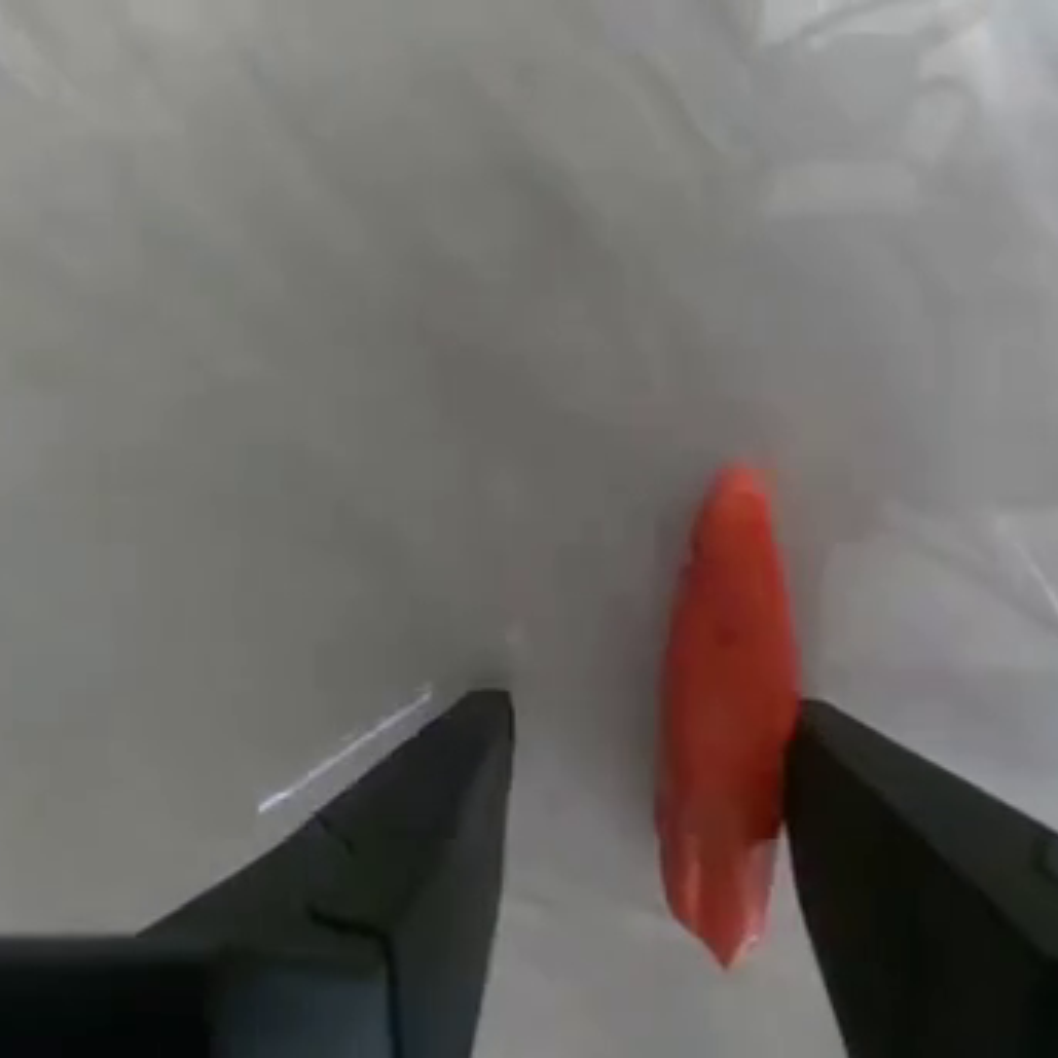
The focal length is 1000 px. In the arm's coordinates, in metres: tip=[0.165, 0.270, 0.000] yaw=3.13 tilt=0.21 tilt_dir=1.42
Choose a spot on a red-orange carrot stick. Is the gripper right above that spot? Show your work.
Red-orange carrot stick: pixel (729, 710)
Going straight down, the gripper lands at: (659, 733)
Gap right in the image ≈ 0.006 m
Gap up in the image ≈ 0.011 m
Image right, in the arm's axes = (cos(yaw), sin(yaw)) = (cos(3.13), sin(3.13)) = (-1.000, 0.012)
Image up, in the arm's axes = (-sin(yaw), cos(yaw)) = (-0.012, -1.000)
Move = gap right × image right + gap up × image up = 0.006 × (-1.000, 0.012) + 0.011 × (-0.012, -1.000) = (-0.006, -0.011) m
New position = tip + move = (0.165, 0.270) + (-0.006, -0.011) = (0.159, 0.259) m
Length of the move = √((-0.006)² + (-0.011)²) = 0.013 m
Lined up (within 0.02 m)? 0.013 < 0.02, so yes
